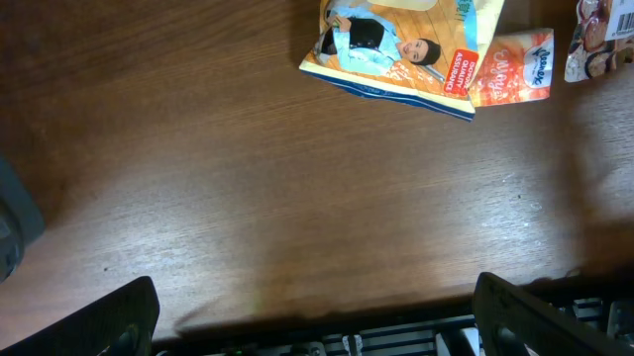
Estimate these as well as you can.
How does the arm need to move the fingertips, in the gripper frame, to reach the snack packet @ (399, 50)?

5.6cm right, 5.5cm up and 16.2cm forward

